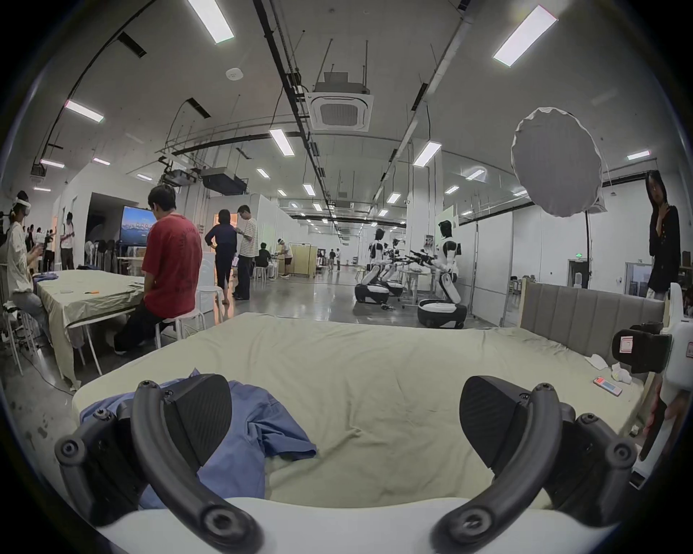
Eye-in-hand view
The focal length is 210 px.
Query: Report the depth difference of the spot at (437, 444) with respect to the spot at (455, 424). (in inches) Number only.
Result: -2.2
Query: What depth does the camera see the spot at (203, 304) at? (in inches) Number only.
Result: 91.2
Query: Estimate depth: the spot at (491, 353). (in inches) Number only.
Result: 30.5
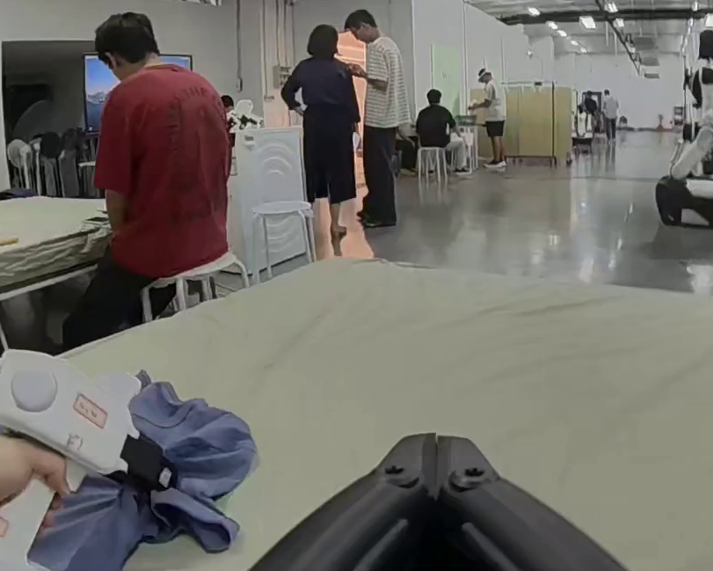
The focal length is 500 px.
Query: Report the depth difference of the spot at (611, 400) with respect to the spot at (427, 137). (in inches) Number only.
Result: -231.9
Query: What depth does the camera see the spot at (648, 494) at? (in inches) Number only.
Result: 17.2
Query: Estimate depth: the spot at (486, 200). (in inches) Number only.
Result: 200.1
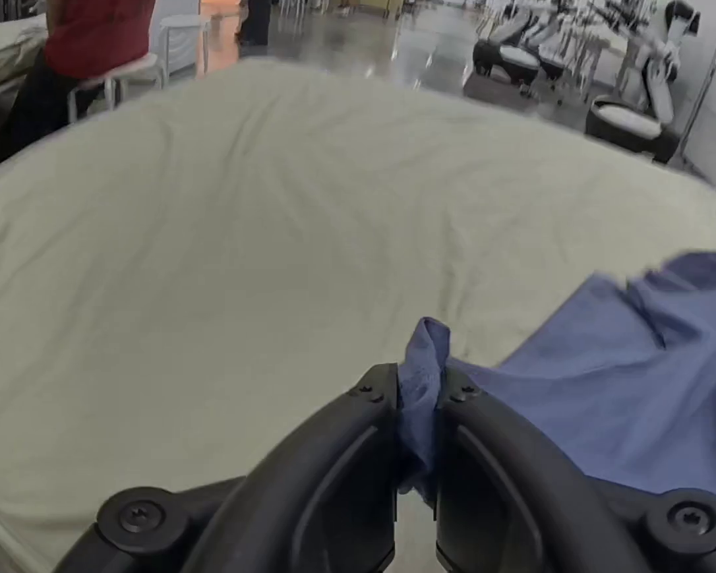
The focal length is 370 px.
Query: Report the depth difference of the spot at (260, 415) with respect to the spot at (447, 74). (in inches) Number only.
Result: -114.6
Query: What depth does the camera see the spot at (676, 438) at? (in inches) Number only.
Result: 8.0
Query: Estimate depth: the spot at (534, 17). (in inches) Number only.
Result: 112.8
